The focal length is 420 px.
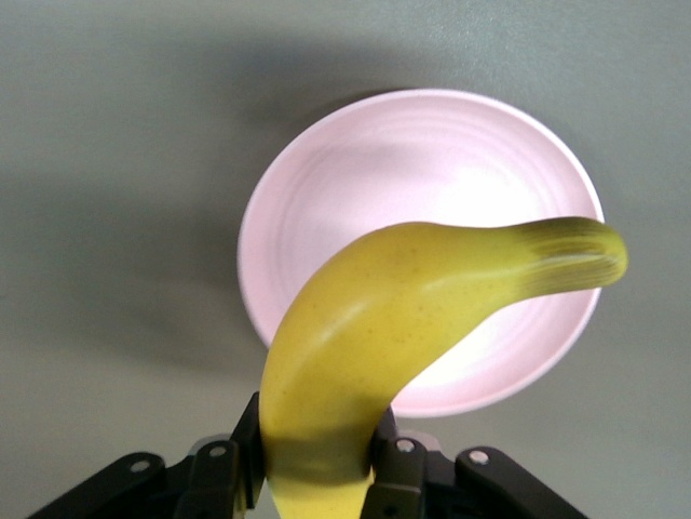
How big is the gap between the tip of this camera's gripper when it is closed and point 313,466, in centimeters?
4.2

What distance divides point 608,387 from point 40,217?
1.262 feet

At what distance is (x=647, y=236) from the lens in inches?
9.05

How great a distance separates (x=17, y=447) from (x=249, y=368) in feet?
0.79

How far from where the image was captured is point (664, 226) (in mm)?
227

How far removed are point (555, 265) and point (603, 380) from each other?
0.756ft

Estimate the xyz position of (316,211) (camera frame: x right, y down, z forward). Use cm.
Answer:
(-1.7, -2.7, 23.1)

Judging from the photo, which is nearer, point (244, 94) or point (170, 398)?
point (244, 94)

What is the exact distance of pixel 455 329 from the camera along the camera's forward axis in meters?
0.10

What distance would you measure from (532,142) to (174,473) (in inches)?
7.74

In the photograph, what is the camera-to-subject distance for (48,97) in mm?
228

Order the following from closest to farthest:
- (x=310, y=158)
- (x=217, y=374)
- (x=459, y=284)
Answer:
(x=459, y=284) < (x=310, y=158) < (x=217, y=374)

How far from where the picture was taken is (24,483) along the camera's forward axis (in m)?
0.38

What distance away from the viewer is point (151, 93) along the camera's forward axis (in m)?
0.22

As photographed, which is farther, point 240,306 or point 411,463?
point 240,306

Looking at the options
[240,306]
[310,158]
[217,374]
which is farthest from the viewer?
[217,374]

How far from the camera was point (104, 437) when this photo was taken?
0.34 metres

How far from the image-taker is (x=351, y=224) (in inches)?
9.18

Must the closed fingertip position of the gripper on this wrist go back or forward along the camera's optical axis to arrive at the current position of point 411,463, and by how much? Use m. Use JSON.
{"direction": "back", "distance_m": 0.054}

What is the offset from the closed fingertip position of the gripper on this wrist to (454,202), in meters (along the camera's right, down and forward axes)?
(0.067, -0.091, 0.058)

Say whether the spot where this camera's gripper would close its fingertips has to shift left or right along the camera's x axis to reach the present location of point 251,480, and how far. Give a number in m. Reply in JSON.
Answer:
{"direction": "left", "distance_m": 0.018}

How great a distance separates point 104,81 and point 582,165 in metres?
0.26

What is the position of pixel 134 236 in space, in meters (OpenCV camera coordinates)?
(-0.134, -0.016, 0.260)

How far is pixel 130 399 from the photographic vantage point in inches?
12.72

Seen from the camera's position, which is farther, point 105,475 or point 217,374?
point 217,374

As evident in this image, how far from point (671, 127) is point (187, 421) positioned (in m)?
0.37

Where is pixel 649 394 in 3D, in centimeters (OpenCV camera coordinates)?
(20.0, 8.8, 27.5)
